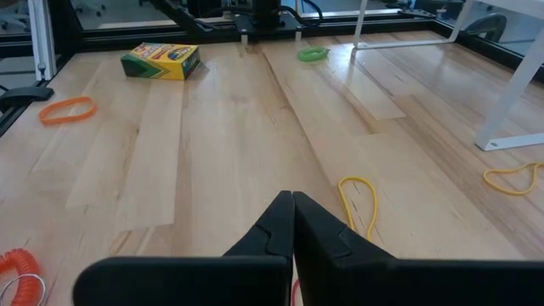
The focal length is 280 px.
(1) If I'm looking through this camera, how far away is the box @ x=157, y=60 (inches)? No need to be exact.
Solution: I'd estimate 16 in.
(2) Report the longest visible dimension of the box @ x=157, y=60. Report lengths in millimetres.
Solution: Maybe 111 mm.
